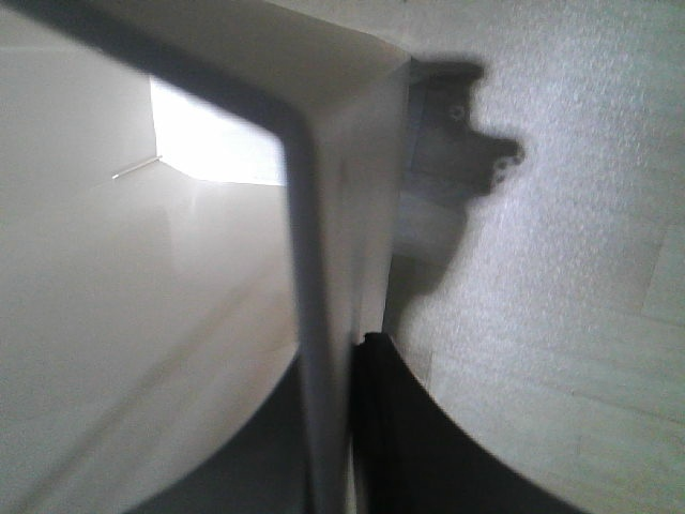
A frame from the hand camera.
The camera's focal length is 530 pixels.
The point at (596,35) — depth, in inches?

23.6

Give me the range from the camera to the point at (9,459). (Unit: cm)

19.4

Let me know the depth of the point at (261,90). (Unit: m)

0.086

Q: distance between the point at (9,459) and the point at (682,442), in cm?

81.0

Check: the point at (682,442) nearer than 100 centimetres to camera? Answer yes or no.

Yes.

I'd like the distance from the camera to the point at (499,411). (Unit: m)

0.731

